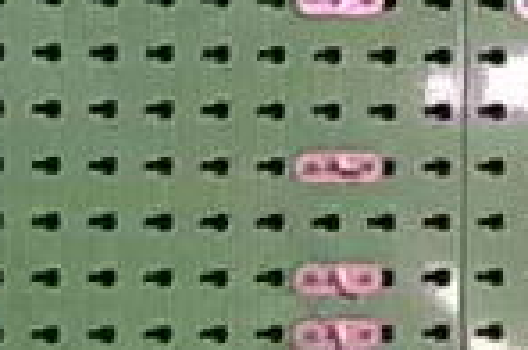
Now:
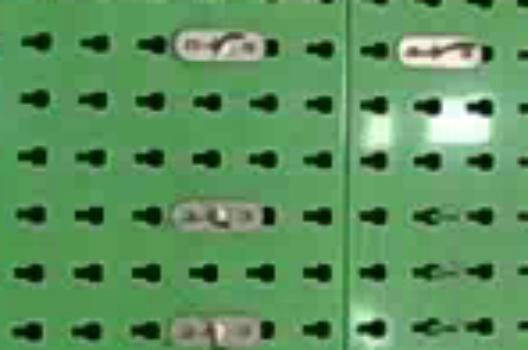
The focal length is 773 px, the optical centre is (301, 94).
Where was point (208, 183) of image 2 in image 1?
[329, 135]
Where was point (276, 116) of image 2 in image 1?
[394, 68]
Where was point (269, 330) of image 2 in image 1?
[389, 278]
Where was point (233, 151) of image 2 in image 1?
[353, 103]
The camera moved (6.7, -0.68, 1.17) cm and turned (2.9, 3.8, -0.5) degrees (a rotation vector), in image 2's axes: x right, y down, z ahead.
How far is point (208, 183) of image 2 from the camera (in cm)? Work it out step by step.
Same point in image 1: (329, 135)
Lens distortion: small
Without the rotation = (329, 135) rotated by (-2.9, -3.8, 0.5) degrees = (277, 174)
Disparity in x = 277 − 208 = 69 px
Pixels from centre = 277 − 301 = -24 px
Depth = (focal length × move right − pixels from centre × move ahead) ÷ disparity = (773 × 6.7 − (-24) × 1.17) ÷ 69 = (5179.1 − (-28.08)) ÷ 69 = 5207.18 ÷ 69 = 75.5 cm
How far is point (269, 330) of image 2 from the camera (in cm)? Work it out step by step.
Same point in image 1: (389, 278)
Lens distortion: small
Without the rotation = (389, 278) rotated by (-2.9, -3.8, 0.5) degrees = (336, 319)
Disparity in x = 336 − 269 = 67 px
Pixels from centre = 336 − 301 = 35 px
Depth = (focal length × move right − pixels from centre × move ahead) ÷ disparity = (773 × 6.7 − 35 × 1.17) ÷ 67 = (5179.1 − 40.95) ÷ 67 = 5138.15 ÷ 67 = 76.7 cm
